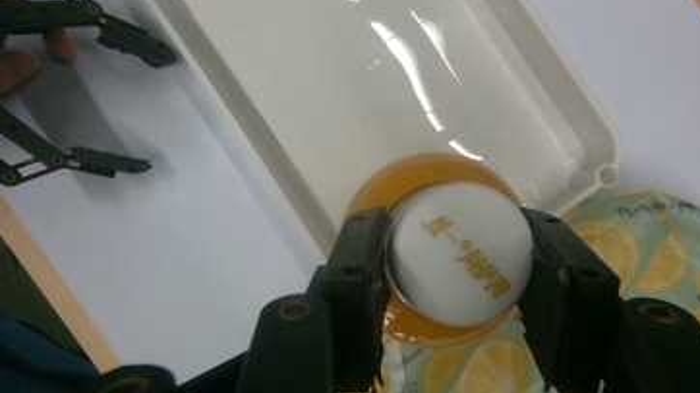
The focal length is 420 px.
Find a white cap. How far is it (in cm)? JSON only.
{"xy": [459, 254], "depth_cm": 9.3}
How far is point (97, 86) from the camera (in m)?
0.284
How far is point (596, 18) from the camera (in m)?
0.320
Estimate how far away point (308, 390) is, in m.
0.055
